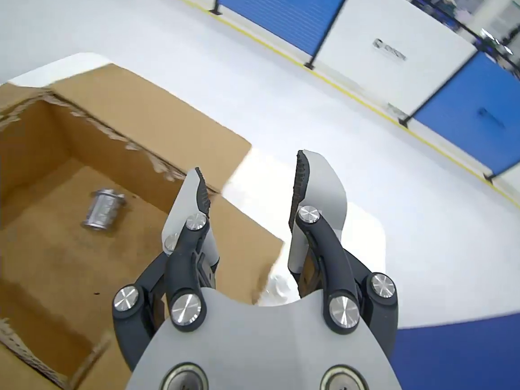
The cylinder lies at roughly 35.3 cm from the camera.
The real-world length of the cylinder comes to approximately 6.6 cm.
